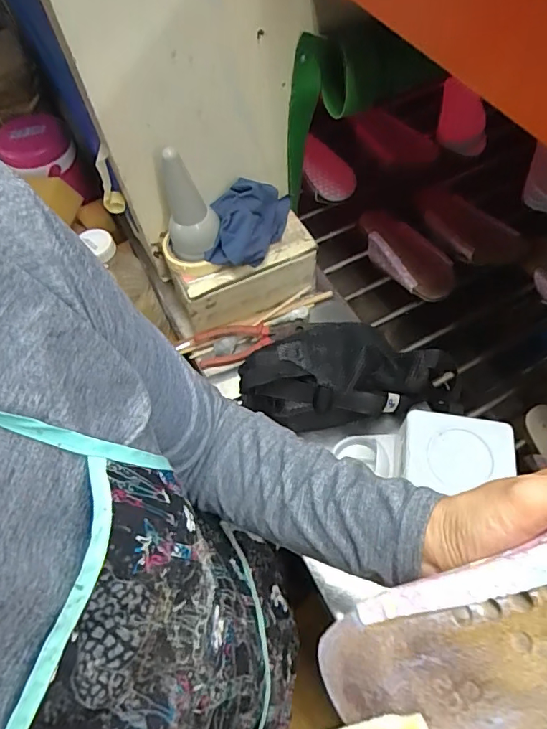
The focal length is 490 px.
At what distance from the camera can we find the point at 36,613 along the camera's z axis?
0.636ft

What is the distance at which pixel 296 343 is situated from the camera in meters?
0.636

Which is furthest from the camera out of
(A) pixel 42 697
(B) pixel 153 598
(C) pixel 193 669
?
(C) pixel 193 669

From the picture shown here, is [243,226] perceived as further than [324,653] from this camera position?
Yes

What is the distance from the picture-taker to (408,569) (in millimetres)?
267

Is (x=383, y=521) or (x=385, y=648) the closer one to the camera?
(x=385, y=648)

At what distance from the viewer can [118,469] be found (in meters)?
0.235

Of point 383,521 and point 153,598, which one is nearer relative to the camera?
point 153,598

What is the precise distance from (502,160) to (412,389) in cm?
63.5

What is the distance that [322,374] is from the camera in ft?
1.946

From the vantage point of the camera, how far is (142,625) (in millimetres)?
221

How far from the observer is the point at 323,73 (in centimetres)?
57.2

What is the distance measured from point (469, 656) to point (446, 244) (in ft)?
2.335

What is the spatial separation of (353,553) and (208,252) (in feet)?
1.476

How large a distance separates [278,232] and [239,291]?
10.1 cm

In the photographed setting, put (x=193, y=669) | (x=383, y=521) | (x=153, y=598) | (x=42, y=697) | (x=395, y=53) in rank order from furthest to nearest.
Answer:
(x=395, y=53) → (x=383, y=521) → (x=193, y=669) → (x=153, y=598) → (x=42, y=697)

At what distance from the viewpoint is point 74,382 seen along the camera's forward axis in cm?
21.9

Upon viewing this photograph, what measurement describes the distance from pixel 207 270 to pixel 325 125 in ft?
1.787

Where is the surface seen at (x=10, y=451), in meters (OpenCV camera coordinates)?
(-0.101, 0.033, 0.193)

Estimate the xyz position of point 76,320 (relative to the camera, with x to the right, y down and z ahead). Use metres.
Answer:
(-0.087, -0.020, 0.217)

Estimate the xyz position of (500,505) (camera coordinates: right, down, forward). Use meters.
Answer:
(0.107, 0.066, 0.233)

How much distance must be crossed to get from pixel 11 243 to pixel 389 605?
23.5cm

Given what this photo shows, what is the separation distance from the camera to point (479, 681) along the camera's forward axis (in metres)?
0.218
